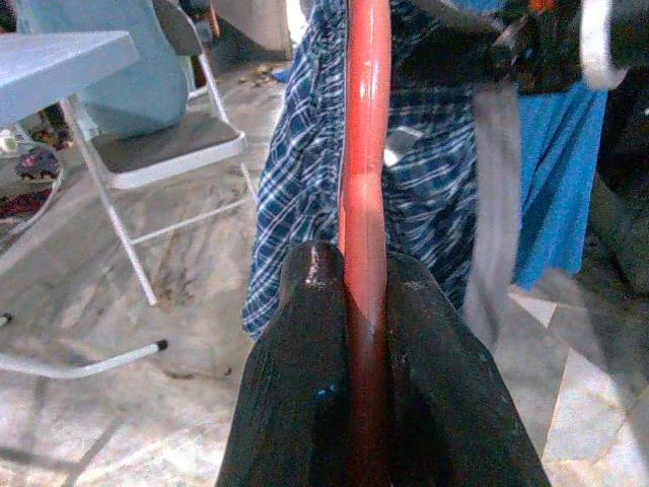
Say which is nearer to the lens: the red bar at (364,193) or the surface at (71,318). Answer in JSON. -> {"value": "red bar at (364,193)"}
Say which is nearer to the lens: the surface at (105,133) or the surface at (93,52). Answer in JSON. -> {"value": "surface at (93,52)"}
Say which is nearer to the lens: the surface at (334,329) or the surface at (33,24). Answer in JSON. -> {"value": "surface at (334,329)"}
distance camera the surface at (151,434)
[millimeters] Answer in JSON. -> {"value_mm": 865}
